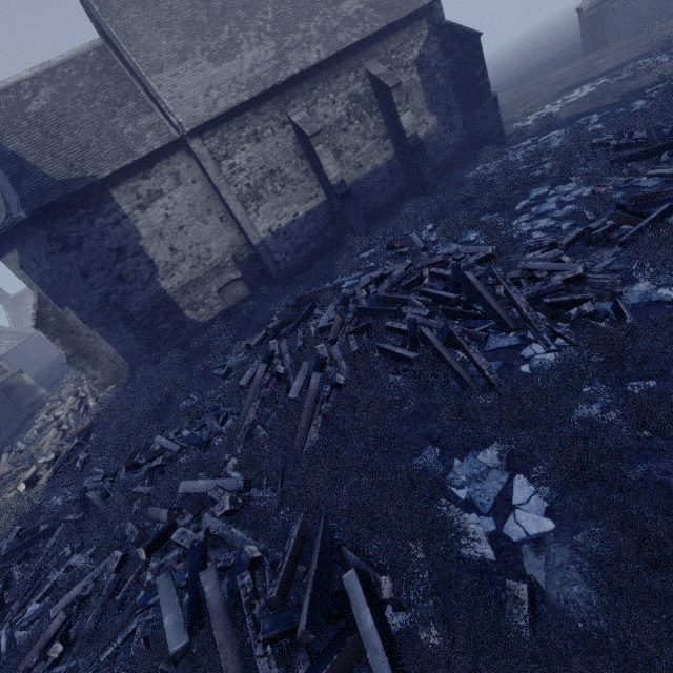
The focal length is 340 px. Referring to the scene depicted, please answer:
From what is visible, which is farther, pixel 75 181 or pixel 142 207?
pixel 142 207

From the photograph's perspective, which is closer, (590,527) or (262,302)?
(590,527)

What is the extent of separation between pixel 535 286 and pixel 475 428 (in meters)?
3.30

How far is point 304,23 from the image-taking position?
46.3 ft

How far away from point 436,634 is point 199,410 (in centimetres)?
758

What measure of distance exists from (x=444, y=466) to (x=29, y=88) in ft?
63.9

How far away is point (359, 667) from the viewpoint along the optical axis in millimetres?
3422

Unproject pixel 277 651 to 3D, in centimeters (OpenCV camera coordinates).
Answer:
(-64, 338, 361)

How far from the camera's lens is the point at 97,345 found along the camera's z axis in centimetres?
1532

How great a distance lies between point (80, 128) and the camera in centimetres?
1259

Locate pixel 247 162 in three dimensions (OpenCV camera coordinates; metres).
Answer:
(-3.64, -7.13, 13.78)

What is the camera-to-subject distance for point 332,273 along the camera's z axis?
13859mm

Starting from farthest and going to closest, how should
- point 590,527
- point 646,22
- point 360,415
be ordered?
point 646,22 > point 360,415 > point 590,527

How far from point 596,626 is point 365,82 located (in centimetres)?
1831

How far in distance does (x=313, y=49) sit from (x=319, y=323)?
12133 millimetres

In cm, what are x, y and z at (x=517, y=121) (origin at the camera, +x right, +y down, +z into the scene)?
(1072, -1271, 1989)

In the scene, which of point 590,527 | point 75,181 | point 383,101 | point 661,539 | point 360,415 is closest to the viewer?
point 661,539

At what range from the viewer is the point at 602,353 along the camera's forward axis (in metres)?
4.61

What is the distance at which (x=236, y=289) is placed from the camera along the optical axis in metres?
16.0

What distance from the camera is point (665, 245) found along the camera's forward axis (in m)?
5.46

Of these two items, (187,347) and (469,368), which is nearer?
(469,368)

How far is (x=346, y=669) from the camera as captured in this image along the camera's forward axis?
10.3 feet

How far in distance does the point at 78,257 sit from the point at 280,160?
877 cm
